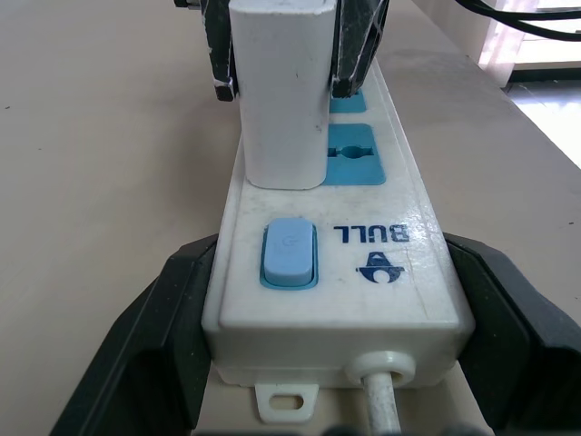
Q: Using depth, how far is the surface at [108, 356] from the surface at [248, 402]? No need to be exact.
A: 44 mm
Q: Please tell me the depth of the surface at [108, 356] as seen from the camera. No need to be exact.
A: 61 mm
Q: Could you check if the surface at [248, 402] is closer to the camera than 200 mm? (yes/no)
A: yes
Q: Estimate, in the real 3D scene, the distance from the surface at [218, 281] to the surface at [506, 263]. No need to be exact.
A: 63 mm
